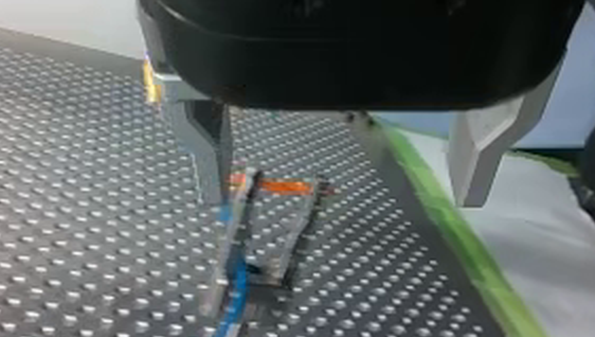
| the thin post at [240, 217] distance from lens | 22.9cm. |
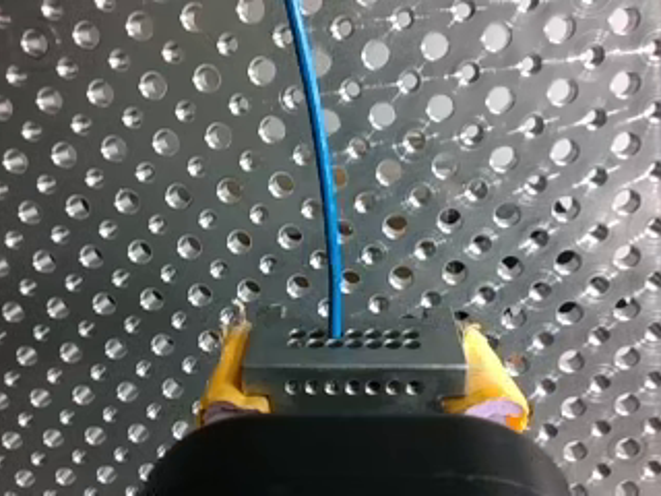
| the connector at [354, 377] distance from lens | 11.0cm. |
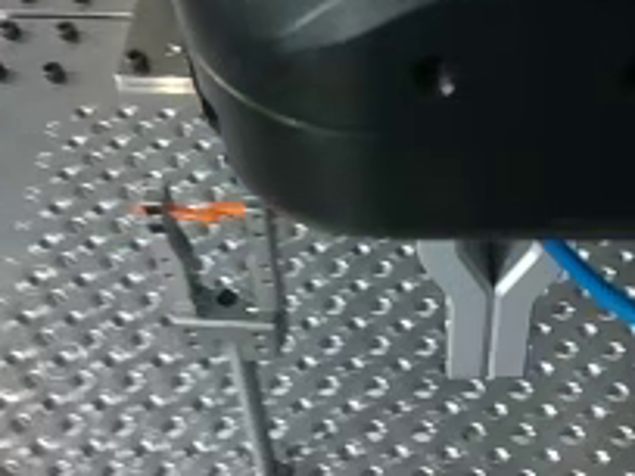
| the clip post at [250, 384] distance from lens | 30.3cm. |
